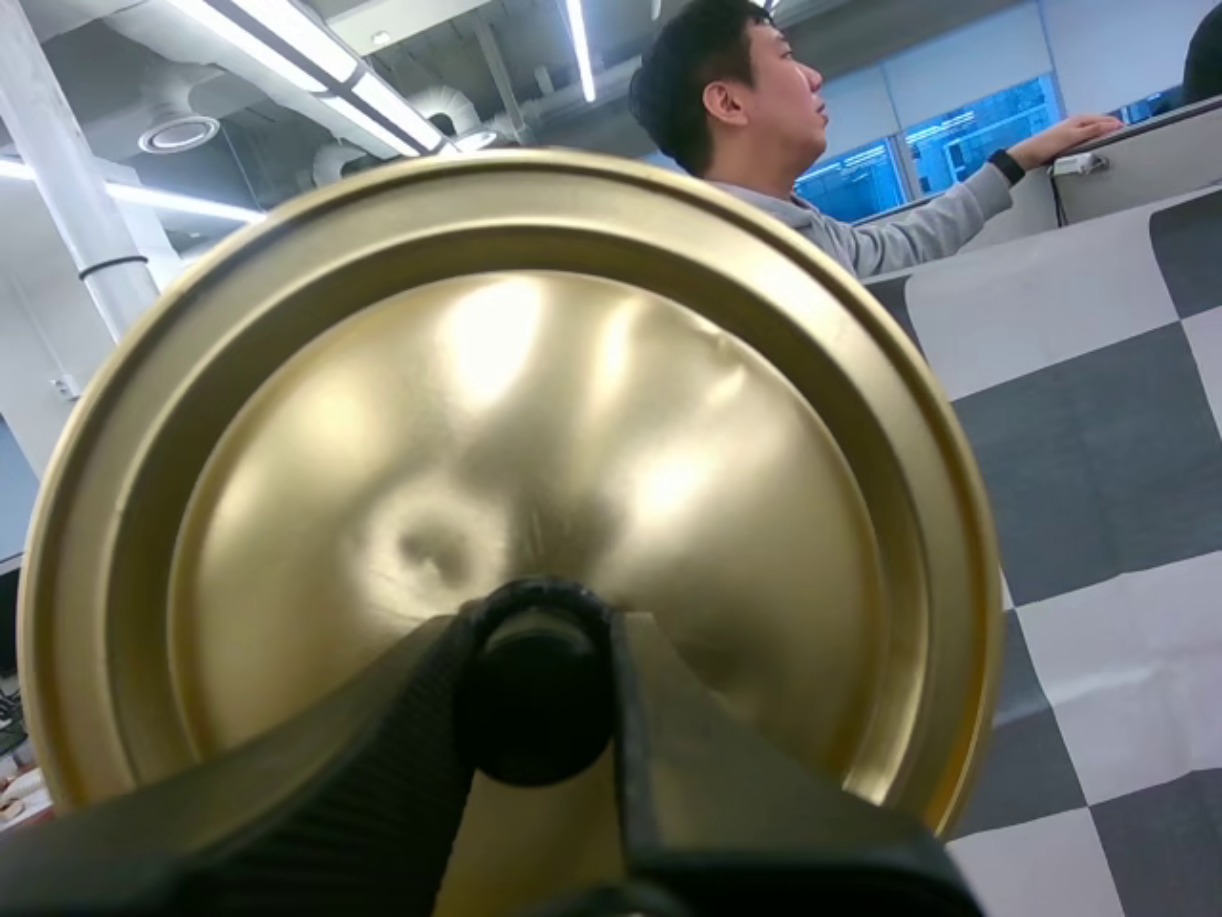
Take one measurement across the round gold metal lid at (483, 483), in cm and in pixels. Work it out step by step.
Actual size ≈ 17.7 cm
Endpoints: (50, 473), (981, 496)
Apparent size = √((981 − 50)² + (496 − 473)²) = 931 px
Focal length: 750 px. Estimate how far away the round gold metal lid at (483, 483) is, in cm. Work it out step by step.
Distance from the camera = focal length × actual size ÷ apparent size = 750 × 17.7 ÷ 931 = 14.3 cm
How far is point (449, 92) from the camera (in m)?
4.393
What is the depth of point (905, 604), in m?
0.153
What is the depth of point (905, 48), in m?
5.060
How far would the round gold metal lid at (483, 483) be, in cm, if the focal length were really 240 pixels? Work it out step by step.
Distance from the camera = focal length × actual size ÷ apparent size = 240 × 17.7 ÷ 931 = 4.6 cm
